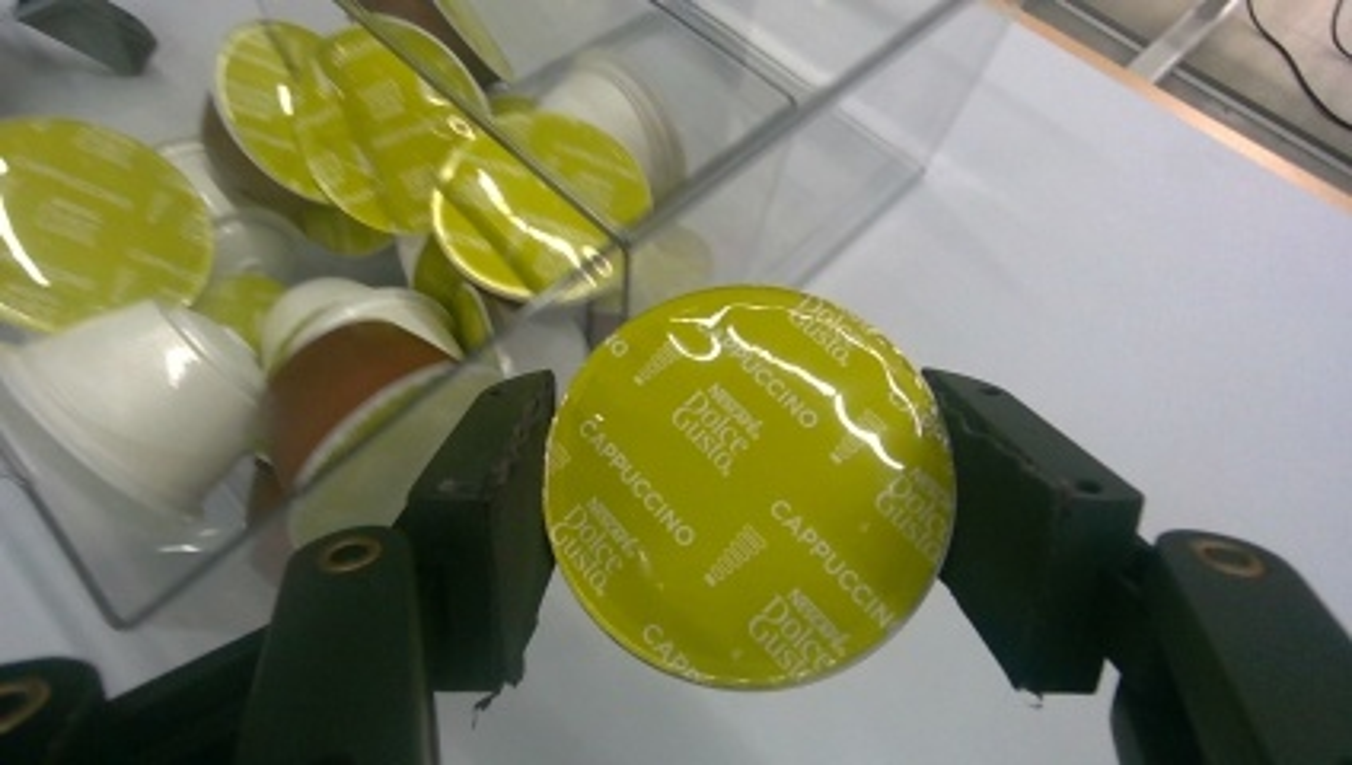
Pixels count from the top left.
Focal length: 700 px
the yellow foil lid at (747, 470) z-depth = 8.5 centimeters
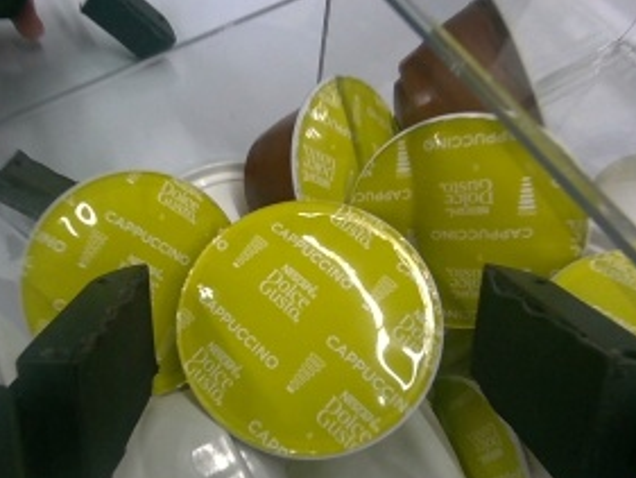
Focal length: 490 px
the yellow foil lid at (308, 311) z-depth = 9.8 centimeters
